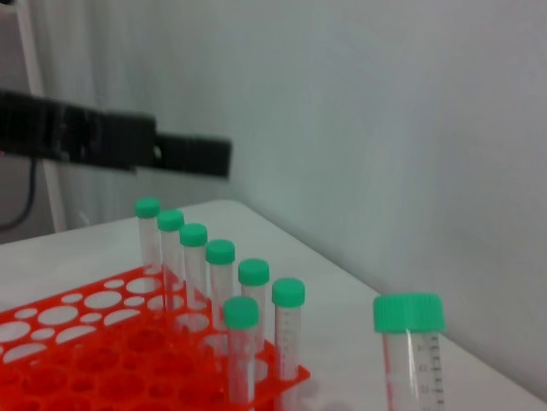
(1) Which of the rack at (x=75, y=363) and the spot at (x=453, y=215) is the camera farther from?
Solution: The spot at (x=453, y=215) is the farther one.
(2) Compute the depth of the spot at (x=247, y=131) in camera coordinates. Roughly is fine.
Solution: Depth: 72cm.
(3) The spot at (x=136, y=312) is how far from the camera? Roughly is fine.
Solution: The spot at (x=136, y=312) sits about 47cm away.
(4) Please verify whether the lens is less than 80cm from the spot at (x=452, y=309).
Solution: Yep.
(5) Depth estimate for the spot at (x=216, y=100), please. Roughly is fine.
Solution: The camera is 77cm from the spot at (x=216, y=100).
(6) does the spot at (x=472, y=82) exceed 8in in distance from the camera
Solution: Yep.
